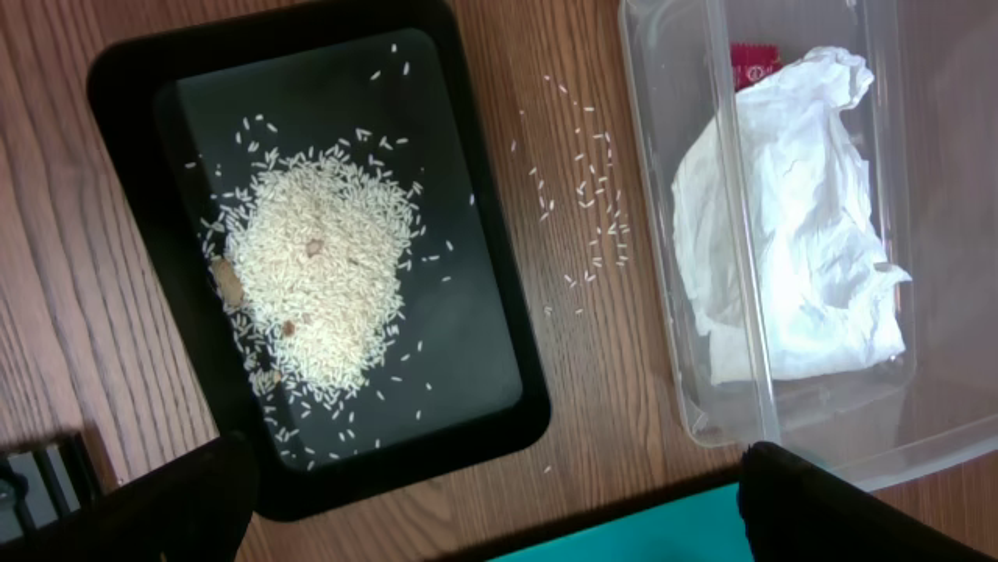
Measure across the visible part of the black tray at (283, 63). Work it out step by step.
True size ≈ 20.7 cm
Edges: (165, 295), (494, 192)
Size in pixels = √((494 − 165)² + (295 − 192)²) = 345 px
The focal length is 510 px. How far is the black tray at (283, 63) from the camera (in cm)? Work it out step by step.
Depth = focal length × true size / size in pixels = 510 × 20.7 / 345 = 30.6 cm
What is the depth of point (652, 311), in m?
0.353
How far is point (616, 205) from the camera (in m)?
0.337
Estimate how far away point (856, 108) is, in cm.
35.0
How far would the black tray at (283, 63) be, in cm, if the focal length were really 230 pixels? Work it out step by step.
Depth = focal length × true size / size in pixels = 230 × 20.7 / 345 = 13.8 cm
